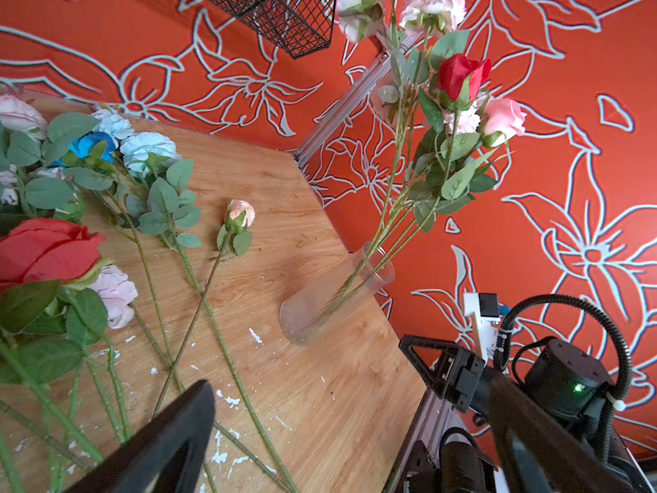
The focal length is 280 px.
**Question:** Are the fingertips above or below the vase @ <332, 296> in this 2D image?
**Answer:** below

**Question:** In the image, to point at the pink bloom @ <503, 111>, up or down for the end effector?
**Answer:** up

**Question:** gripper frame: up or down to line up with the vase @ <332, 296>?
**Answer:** down

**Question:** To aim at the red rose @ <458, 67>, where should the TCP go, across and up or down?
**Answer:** 13.0 cm to the right, 10.0 cm up

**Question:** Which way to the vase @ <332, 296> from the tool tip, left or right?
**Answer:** left

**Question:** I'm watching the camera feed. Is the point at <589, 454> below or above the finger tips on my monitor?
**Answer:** below

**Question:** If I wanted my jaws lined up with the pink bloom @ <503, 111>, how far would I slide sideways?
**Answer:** 21.3 cm to the right

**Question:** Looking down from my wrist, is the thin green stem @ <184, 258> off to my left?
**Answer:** yes

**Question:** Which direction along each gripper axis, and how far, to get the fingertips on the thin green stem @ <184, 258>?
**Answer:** 23.0 cm to the left, 12.3 cm down, 28.5 cm forward

